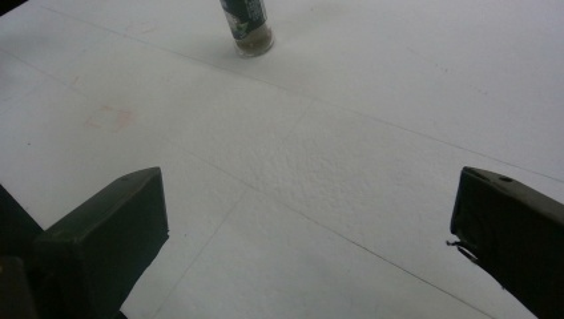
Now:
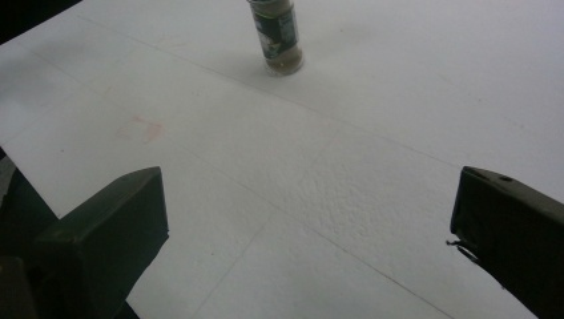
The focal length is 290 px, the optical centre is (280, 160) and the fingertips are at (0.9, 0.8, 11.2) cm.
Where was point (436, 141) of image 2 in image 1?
[405, 112]
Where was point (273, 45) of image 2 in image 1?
[241, 24]
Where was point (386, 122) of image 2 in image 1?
[356, 97]
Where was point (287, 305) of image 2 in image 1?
[261, 278]
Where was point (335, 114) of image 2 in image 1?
[306, 92]
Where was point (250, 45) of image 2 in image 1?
[220, 28]
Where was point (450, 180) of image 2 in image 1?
[418, 148]
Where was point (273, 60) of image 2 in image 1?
[242, 40]
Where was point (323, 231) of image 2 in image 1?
[295, 206]
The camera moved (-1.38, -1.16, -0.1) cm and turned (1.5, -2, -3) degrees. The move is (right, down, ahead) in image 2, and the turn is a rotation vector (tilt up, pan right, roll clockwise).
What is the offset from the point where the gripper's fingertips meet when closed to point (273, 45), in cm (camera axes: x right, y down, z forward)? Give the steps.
In image 1: (241, 24)
Lens distortion: small, but the point shifts too little to triangulate reliably
Depth by eye ≈ 26.3 cm
Right of the camera = (x − centre x) × depth ÷ focal length = (273 − 280) × 26.3 ÷ 290 = -0.6 cm
Down from the camera = (y − centre y) × depth ÷ focal length = (45 − 160) × 26.3 ÷ 290 = -10.4 cm
From the fingertips = (right, down, depth) − fingertips = (-0.6, -10.4, 26.3) − (0.9, 0.8, 11.2) = (-1.5, -11.2, 15.1) cm
Would closing now pinch that exact spot? no
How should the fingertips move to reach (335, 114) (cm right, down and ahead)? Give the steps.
In image 1: (306, 92)
Lens distortion: small
Corrected for the turn = (306, 92) rotated by (-1.5, 2, 3) degrees = (319, 101)
Parallax in x = 319 − 335 = -16 px
Pixels from centre = 319 − 280 = 39 px
Depth = (focal length × move right − pixels from centre × move ahead) ÷ parallax = (290 × (-1.38) − 39 × (-0.1)) ÷ (-16) = (-400.2 − (-3.9)) ÷ (-16) = -396.3 ÷ (-16) = 24.8 cm
Right of the camera = (x − centre x) × depth ÷ focal length = (335 − 280) × 24.8 ÷ 290 = 4.7 cm
Down from the camera = (y − centre y) × depth ÷ focal length = (114 − 160) × 24.8 ÷ 290 = -3.9 cm
From the fingertips = (right, down, depth) − fingertips = (4.7, -3.9, 24.8) − (0.9, 0.8, 11.2) = (3.8, -4.7, 13.6) cm
Would closing now pinch that exact spot? no
